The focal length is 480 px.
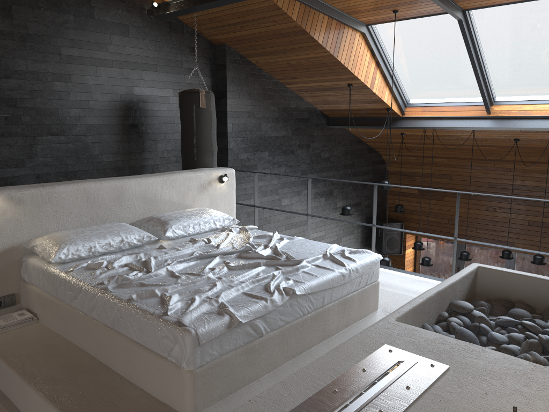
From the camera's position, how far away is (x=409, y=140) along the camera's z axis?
8599 millimetres

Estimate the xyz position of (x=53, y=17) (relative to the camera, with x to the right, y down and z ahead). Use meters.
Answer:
(-2.27, -1.92, 4.88)

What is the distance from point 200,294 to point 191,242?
48.4 inches

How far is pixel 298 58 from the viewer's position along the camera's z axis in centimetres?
633

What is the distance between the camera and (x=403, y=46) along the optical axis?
6.58 metres

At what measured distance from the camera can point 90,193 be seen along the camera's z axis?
12.6 feet

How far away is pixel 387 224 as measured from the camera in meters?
9.67

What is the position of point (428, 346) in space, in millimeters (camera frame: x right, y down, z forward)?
(701, 644, 2169)

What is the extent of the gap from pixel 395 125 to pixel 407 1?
2.43m

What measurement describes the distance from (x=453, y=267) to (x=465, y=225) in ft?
15.9

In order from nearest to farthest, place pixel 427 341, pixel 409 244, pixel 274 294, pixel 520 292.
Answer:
1. pixel 427 341
2. pixel 274 294
3. pixel 520 292
4. pixel 409 244

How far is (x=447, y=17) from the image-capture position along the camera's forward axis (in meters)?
5.86

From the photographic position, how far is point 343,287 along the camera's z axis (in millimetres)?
3158

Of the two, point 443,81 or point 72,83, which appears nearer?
point 72,83

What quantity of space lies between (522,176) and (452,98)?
2485mm

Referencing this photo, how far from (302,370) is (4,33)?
4.40 m

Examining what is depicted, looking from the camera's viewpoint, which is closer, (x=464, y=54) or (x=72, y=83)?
(x=72, y=83)

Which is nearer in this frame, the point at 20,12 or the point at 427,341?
the point at 427,341

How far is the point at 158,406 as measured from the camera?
7.70 ft

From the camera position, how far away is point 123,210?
4.07 metres

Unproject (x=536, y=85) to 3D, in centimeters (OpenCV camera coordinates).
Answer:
(339, -155, 615)

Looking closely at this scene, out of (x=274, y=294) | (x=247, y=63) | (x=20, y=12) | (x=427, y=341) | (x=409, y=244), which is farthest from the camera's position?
(x=409, y=244)

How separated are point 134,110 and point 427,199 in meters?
6.33
